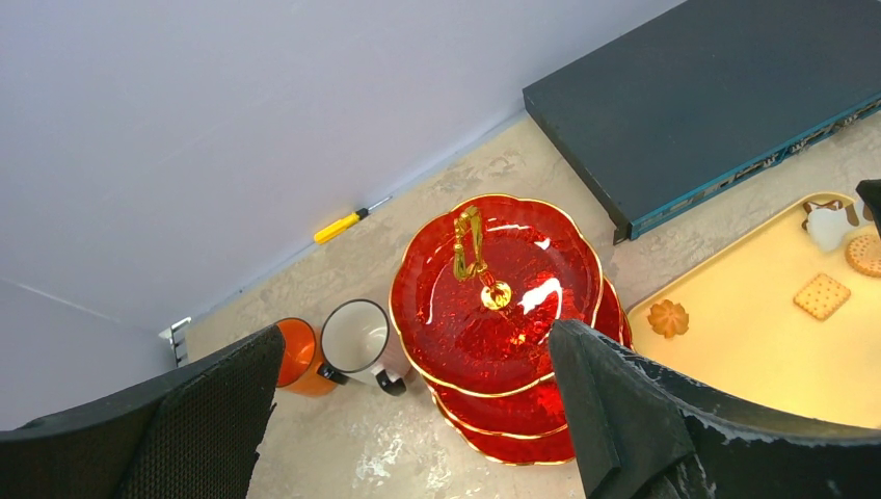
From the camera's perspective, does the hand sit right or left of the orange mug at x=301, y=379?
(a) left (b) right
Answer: b
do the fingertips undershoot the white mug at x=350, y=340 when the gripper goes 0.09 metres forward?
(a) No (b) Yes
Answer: b
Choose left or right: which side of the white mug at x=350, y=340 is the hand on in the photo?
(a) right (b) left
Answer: a
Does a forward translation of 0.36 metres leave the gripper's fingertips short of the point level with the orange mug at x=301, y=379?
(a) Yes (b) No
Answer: b
